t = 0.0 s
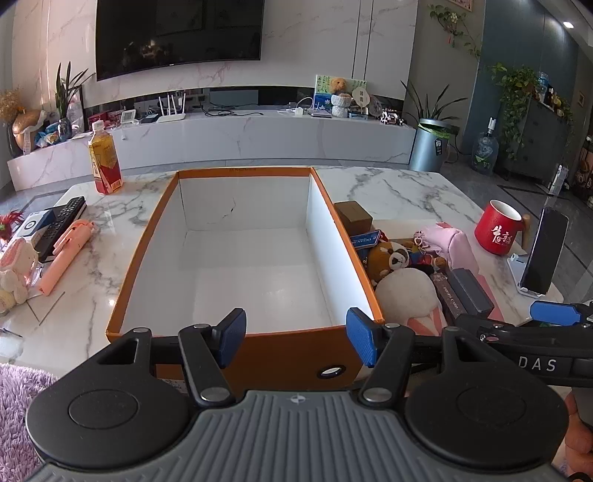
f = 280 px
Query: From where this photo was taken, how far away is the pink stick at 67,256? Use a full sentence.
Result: The z-distance from the camera to the pink stick at 67,256 is 358 mm.
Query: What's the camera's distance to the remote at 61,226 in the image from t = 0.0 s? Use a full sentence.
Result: The image puts the remote at 61,226 in the image from t = 0.0 s at a depth of 402 mm.
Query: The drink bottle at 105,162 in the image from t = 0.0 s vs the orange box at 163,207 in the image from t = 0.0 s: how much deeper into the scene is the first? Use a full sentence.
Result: Subtracting the depth of the orange box at 163,207 in the image from t = 0.0 s from that of the drink bottle at 105,162 in the image from t = 0.0 s gives 194 mm.
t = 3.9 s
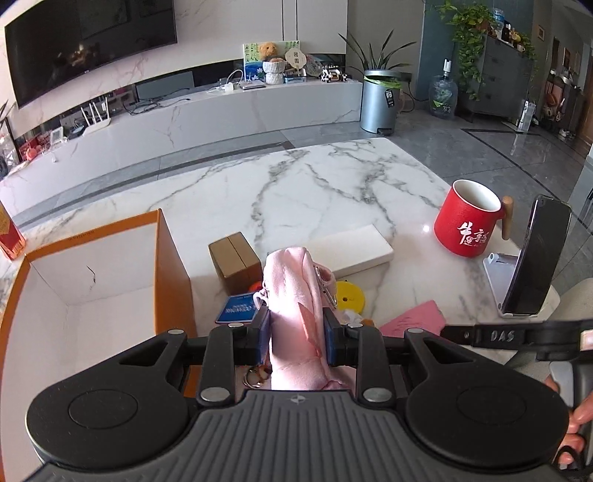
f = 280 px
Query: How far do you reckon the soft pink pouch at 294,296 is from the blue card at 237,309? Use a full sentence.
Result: The estimated distance from the blue card at 237,309 to the soft pink pouch at 294,296 is 145 mm.
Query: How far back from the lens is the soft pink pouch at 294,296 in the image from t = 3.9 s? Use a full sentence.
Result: Judging by eye, the soft pink pouch at 294,296 in the image from t = 3.9 s is 140 mm from the camera.
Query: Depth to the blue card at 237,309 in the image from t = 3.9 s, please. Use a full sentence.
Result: The z-distance from the camera to the blue card at 237,309 in the image from t = 3.9 s is 268 mm.
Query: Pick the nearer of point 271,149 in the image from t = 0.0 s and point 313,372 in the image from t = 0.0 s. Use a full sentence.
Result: Measured from the camera, the closer of point 271,149 in the image from t = 0.0 s and point 313,372 in the image from t = 0.0 s is point 313,372 in the image from t = 0.0 s.
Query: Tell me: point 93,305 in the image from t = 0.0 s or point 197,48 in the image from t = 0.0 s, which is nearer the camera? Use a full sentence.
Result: From the camera's viewpoint, the closer of point 93,305 in the image from t = 0.0 s and point 197,48 in the image from t = 0.0 s is point 93,305 in the image from t = 0.0 s.
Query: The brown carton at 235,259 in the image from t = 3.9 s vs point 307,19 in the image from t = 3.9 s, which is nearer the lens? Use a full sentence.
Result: Of the brown carton at 235,259 in the image from t = 3.9 s and point 307,19 in the image from t = 3.9 s, the shallower in depth is the brown carton at 235,259 in the image from t = 3.9 s.
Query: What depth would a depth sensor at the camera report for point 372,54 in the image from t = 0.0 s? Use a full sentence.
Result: The range from the camera to point 372,54 in the image from t = 0.0 s is 1689 mm.
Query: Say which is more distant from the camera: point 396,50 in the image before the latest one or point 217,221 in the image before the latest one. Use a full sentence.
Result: Checking point 396,50 in the image before the latest one against point 217,221 in the image before the latest one, the farther from the camera turns out to be point 396,50 in the image before the latest one.
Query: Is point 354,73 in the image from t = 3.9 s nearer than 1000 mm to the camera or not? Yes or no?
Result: no
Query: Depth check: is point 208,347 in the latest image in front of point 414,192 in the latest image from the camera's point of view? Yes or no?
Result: yes
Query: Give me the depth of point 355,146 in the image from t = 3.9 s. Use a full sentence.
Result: The distance between the lens and point 355,146 in the image from t = 3.9 s is 632 mm.
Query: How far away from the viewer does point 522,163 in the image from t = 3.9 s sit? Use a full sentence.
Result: Along the camera's viewing axis, point 522,163 in the image from t = 3.9 s is 1633 mm out.
